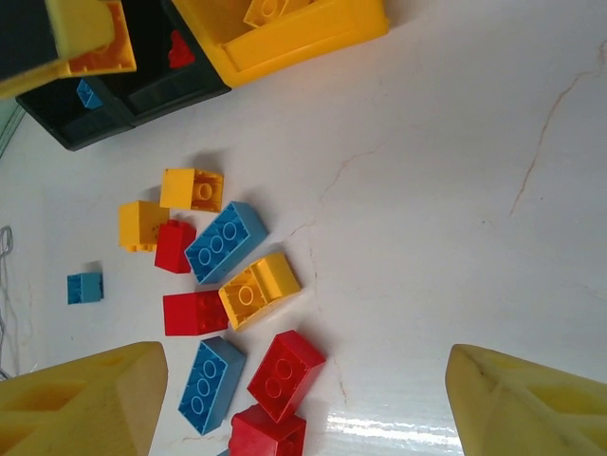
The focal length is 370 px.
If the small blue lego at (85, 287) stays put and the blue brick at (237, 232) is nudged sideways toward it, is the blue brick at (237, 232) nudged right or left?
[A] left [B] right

[A]

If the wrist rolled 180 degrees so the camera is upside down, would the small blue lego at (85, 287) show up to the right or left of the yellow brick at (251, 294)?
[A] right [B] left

[A]

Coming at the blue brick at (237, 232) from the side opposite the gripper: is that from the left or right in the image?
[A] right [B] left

[B]

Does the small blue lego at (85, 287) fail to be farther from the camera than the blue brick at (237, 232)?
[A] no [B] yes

[A]

